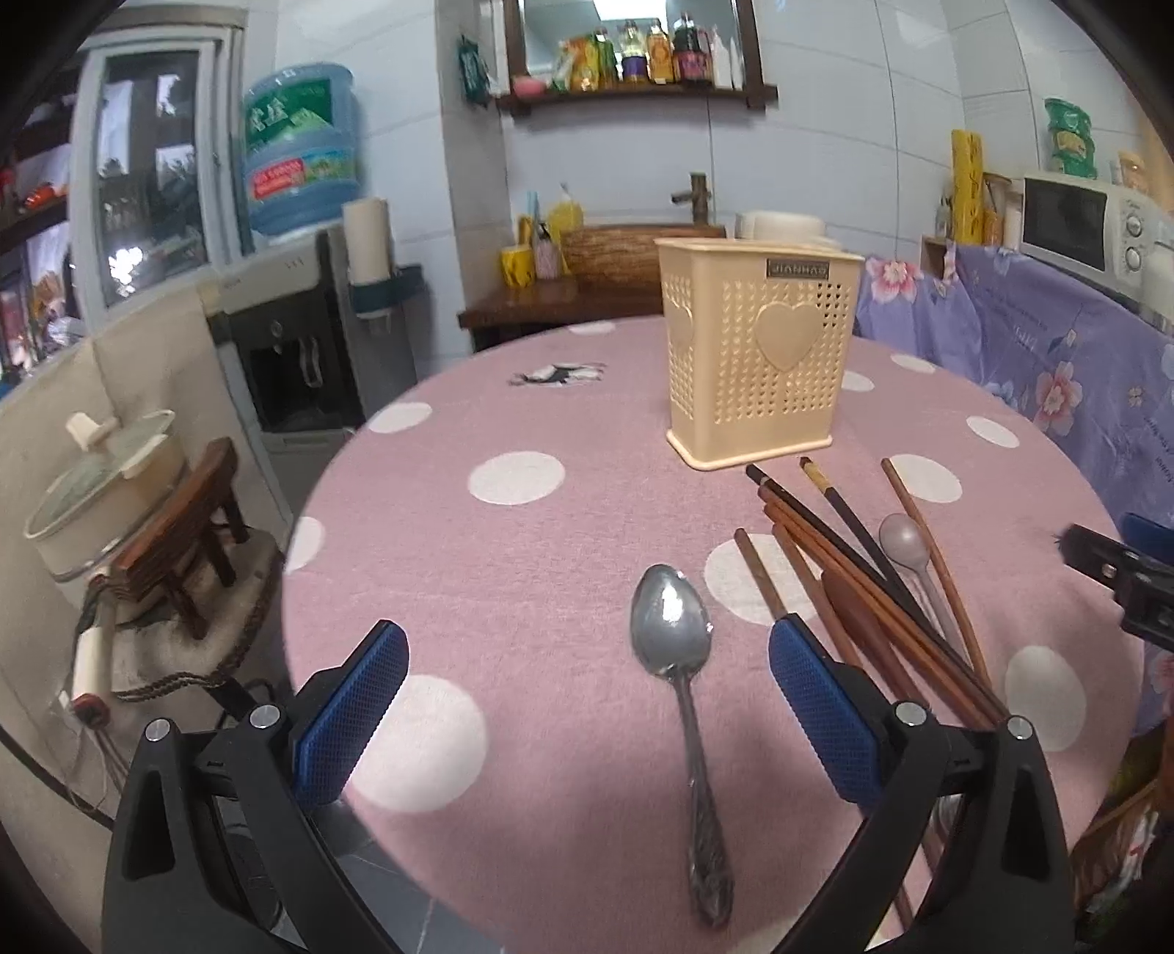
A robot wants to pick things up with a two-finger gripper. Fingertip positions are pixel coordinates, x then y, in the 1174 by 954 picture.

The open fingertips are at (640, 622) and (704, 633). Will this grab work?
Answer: No

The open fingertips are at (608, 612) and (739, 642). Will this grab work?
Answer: Yes

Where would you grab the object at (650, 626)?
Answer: [[608, 631], [726, 621]]

